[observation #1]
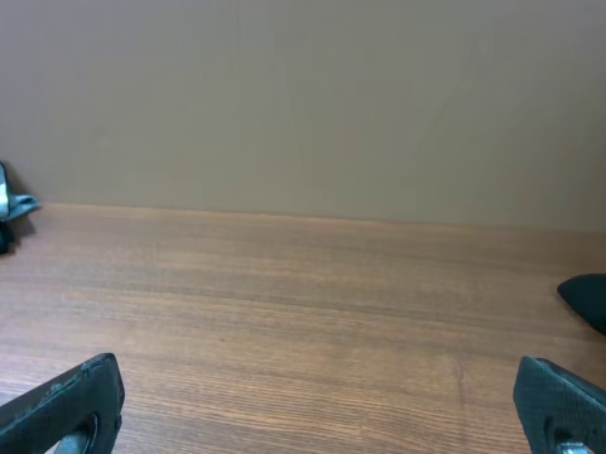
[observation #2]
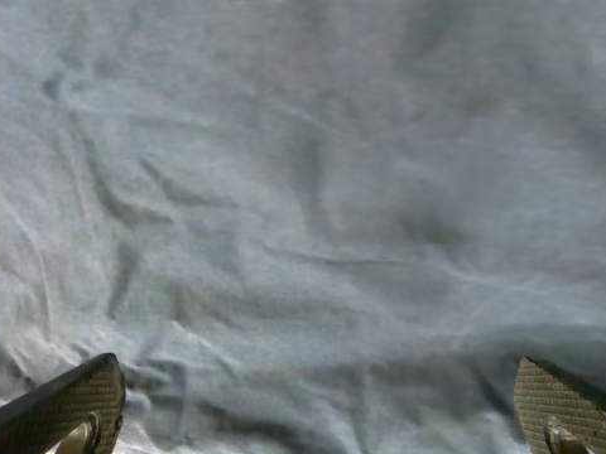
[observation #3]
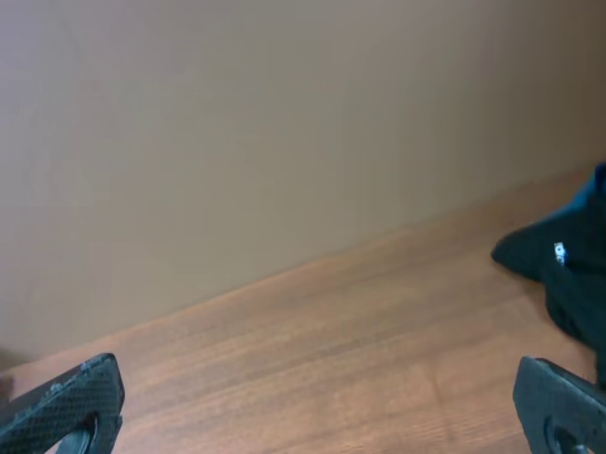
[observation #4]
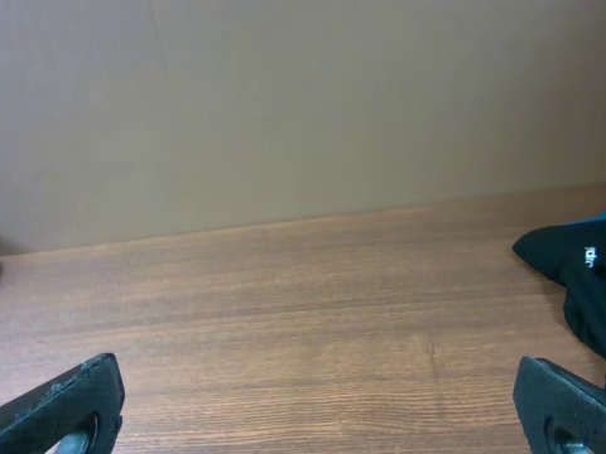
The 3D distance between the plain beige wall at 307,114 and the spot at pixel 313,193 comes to 118 millimeters.
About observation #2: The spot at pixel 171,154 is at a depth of 133 millimeters.
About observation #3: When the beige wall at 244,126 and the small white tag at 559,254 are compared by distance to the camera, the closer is the small white tag.
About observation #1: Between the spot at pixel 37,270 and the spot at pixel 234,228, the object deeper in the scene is the spot at pixel 234,228.
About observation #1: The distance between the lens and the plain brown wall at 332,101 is 554 millimeters.
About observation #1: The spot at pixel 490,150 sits 541 millimeters from the camera.
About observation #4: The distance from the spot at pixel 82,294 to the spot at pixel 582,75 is 709 millimeters.
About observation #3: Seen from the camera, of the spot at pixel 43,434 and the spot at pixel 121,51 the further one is the spot at pixel 121,51.
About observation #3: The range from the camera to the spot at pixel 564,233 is 409 millimeters.
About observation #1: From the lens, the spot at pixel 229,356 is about 373 millimeters away.
